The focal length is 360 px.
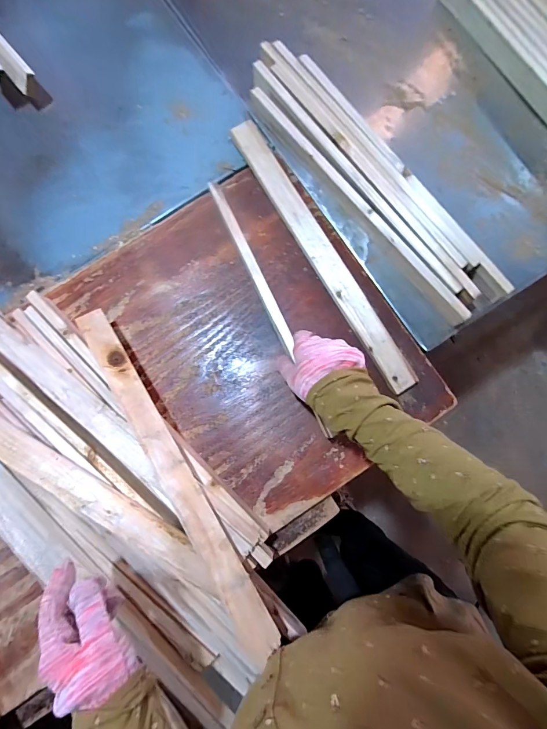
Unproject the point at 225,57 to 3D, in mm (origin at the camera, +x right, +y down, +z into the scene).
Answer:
(-86, -544, 638)

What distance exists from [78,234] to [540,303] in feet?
4.683

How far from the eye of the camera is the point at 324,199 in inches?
23.29

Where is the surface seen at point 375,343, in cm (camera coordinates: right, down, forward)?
(15.1, -3.1, 53.1)

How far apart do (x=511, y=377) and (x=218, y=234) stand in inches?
46.36

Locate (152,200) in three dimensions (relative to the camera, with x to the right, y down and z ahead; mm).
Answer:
(-204, -275, 604)

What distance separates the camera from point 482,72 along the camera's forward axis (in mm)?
630

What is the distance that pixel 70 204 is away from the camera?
609 mm

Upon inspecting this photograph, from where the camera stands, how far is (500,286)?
20.72 inches

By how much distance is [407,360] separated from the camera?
0.539 metres

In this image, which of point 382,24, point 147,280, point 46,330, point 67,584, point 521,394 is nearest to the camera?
point 67,584

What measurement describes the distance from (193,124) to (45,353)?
17.60 inches

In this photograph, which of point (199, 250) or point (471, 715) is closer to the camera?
point (471, 715)

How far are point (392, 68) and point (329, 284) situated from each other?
0.427 m

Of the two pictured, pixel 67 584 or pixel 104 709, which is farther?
pixel 67 584

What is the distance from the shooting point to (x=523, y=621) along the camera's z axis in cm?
22.1

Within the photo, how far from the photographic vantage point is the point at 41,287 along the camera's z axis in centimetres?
58.8

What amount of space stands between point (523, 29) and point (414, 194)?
38.0 centimetres

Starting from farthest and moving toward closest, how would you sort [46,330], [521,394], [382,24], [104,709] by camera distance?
[521,394] → [382,24] → [46,330] → [104,709]

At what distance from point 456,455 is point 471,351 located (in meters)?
1.106

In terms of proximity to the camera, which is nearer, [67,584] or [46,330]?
[67,584]

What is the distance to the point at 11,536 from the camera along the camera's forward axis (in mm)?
501

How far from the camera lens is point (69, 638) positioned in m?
0.326
